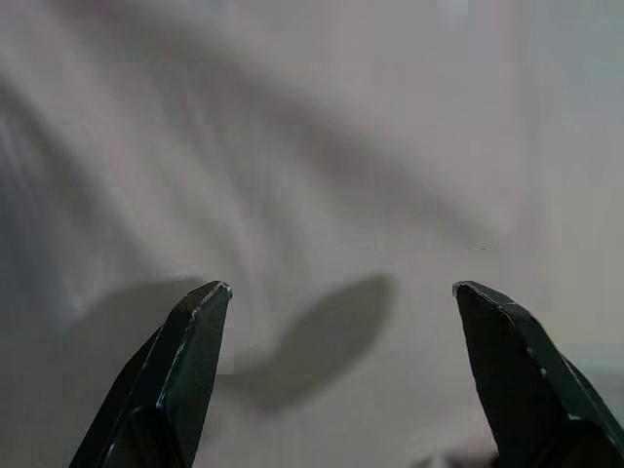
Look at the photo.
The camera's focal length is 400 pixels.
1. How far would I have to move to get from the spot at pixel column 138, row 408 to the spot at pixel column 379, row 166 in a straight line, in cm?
9.1 centimeters
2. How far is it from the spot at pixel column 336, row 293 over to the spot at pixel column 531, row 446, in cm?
6.8 centimeters
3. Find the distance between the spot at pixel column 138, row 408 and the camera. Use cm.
6.5 centimeters
